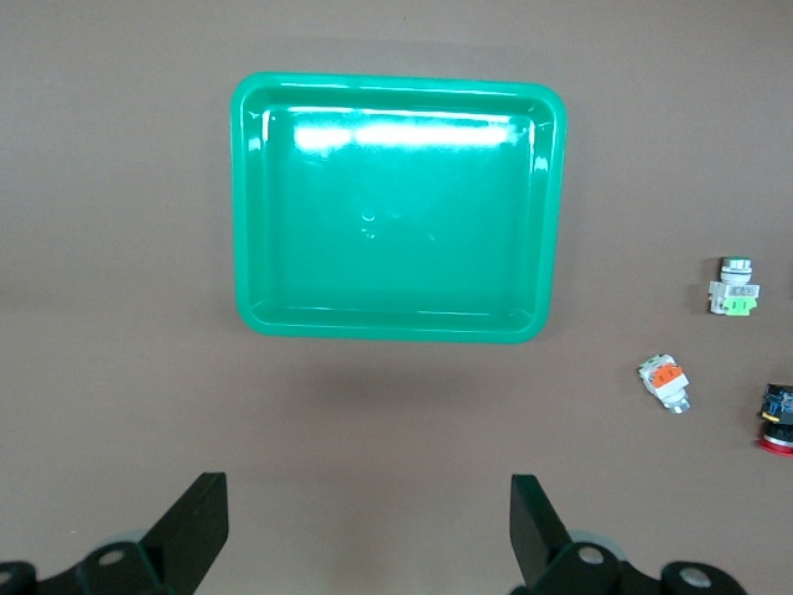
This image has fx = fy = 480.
[request] How far does the green tray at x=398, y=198 sit from the gripper fingertips?
1. 83.2 centimeters
2. 39.0 centimeters
[reply] 2.
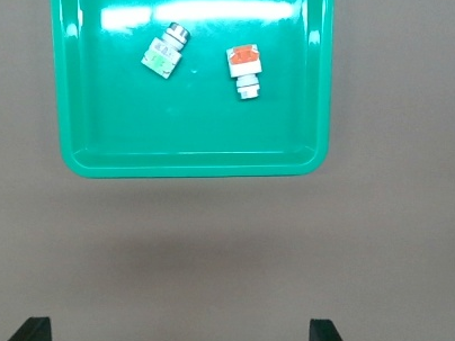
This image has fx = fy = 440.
[request] How far does the green tray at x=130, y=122 sit from the gripper fingertips?
1. 42.4 centimeters
2. 147.1 centimeters
3. 78.9 centimeters
[reply] 1.
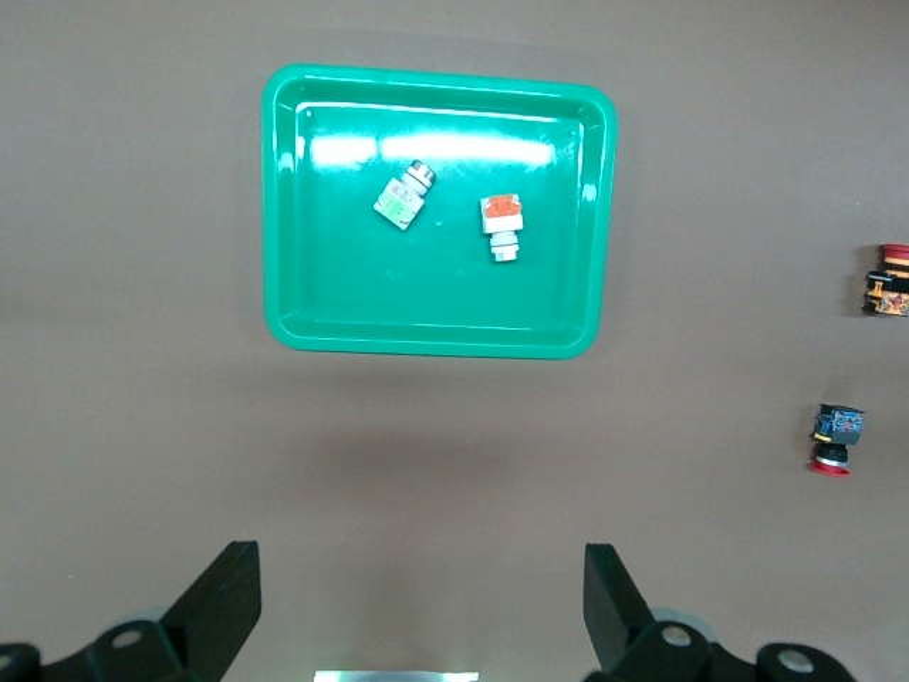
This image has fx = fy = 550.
[request] How far does the green tray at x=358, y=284 sit from the gripper fingertips?
1. 42.8 centimeters
2. 28.2 centimeters
[reply] 1.
